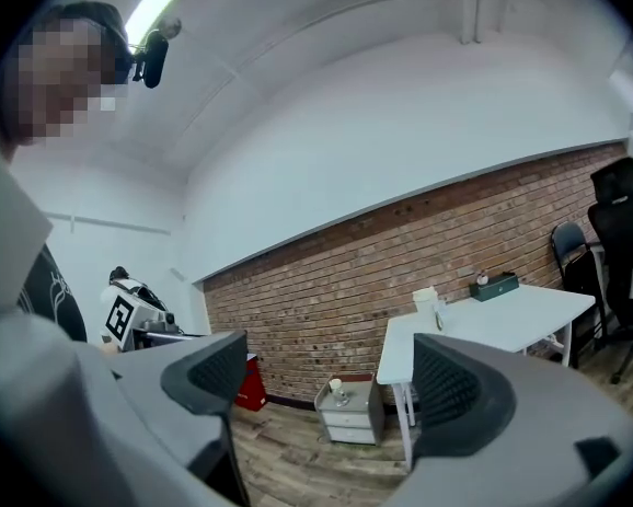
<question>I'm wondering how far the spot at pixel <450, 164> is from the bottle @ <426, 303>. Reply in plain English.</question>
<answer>The 3D distance between the bottle @ <426, 303> and the spot at pixel <450, 164> comes to 0.781 meters.</answer>
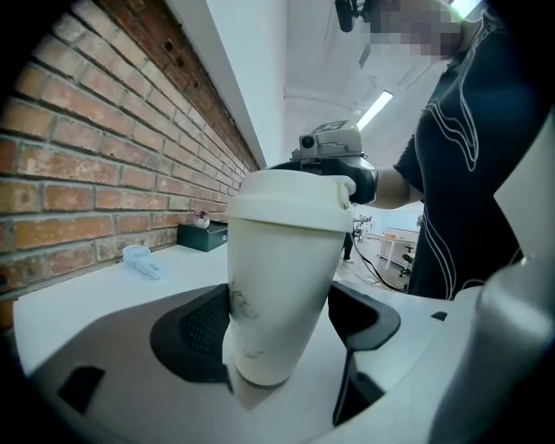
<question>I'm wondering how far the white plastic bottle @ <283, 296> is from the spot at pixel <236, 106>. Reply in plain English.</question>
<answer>The 3D distance between the spot at pixel <236, 106> and the white plastic bottle @ <283, 296> comes to 0.776 meters.</answer>
